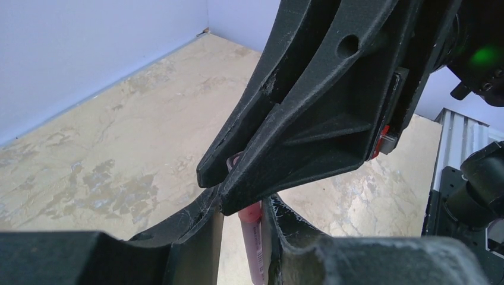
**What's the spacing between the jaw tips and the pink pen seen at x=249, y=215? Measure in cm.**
Distance is 2.5cm.

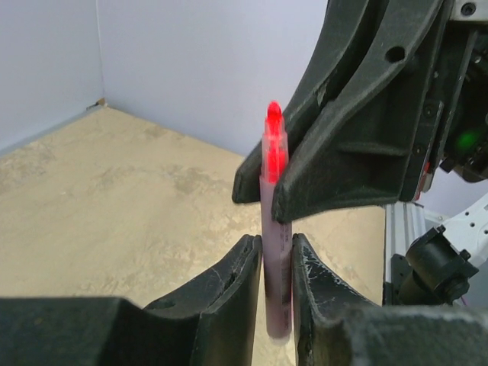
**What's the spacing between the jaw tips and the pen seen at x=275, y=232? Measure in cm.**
Distance is 3.3cm.

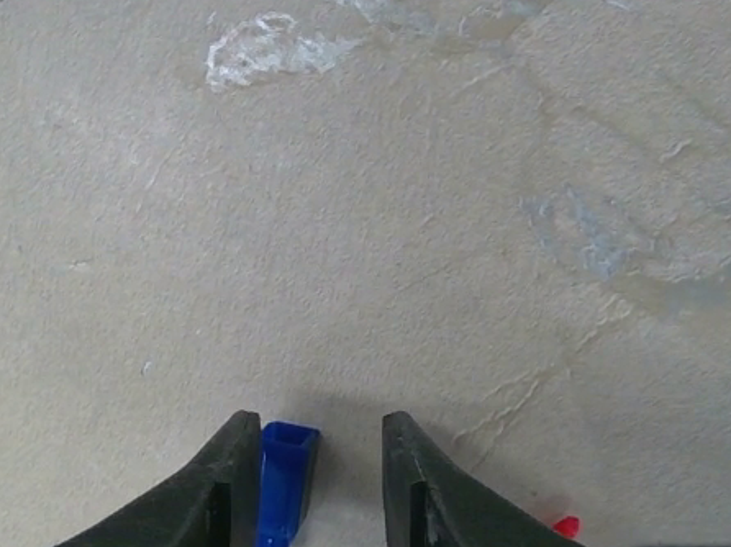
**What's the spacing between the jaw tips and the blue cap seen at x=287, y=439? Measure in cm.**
Distance is 1.6cm.

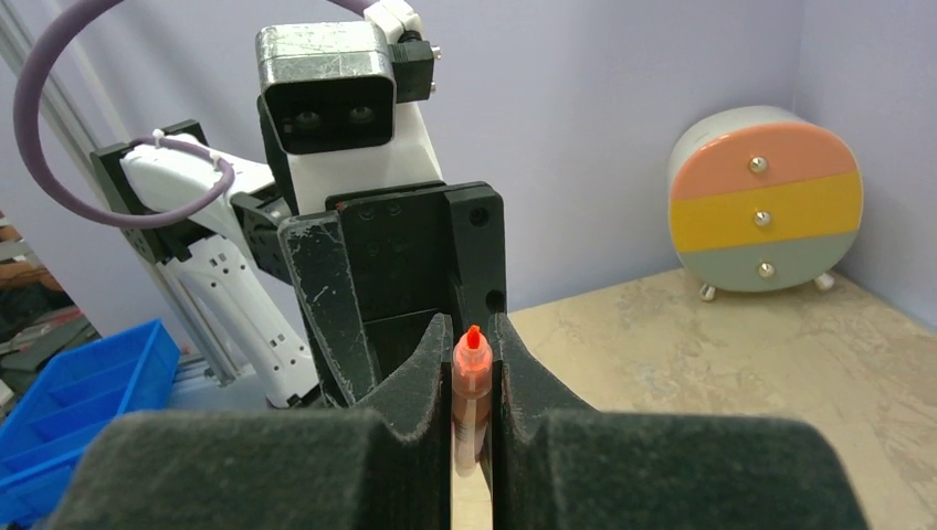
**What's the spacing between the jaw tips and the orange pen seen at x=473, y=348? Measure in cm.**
Distance is 3.7cm.

